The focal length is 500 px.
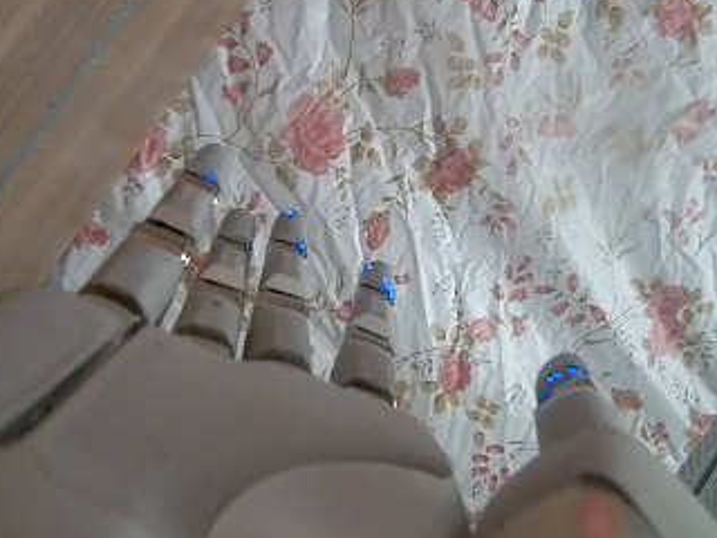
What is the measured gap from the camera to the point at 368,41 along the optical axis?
575 mm

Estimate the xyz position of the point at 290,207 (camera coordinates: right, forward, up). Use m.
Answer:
(-0.080, 0.574, 0.067)

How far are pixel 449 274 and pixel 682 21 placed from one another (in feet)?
1.313

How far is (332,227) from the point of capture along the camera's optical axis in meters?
0.588

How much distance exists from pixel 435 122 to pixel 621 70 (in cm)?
24.5

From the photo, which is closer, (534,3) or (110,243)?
(110,243)

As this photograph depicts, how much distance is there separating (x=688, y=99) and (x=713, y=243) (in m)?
0.179

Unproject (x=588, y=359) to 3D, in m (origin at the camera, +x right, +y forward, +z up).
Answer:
(0.308, 0.698, -0.112)

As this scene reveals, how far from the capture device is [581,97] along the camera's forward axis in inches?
24.86

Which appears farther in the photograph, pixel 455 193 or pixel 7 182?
pixel 455 193

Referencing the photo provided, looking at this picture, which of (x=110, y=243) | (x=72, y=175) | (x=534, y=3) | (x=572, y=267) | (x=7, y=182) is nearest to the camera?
(x=7, y=182)

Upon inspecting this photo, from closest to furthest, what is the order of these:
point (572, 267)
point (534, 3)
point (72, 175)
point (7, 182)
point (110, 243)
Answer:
point (7, 182) < point (72, 175) < point (110, 243) < point (534, 3) < point (572, 267)

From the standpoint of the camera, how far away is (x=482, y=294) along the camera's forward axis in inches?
25.57

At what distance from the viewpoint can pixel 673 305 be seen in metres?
0.706

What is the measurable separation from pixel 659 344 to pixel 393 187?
0.430 metres

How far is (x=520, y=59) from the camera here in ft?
1.986

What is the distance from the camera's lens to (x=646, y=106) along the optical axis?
2.107ft

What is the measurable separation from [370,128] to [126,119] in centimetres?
27.9

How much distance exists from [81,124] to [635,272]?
672mm

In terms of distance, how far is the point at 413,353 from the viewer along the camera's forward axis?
62.8cm

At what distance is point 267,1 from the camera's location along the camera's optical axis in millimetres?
539

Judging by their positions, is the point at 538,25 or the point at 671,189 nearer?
the point at 538,25

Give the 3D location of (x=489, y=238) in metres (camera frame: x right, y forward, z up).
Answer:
(0.164, 0.640, 0.036)
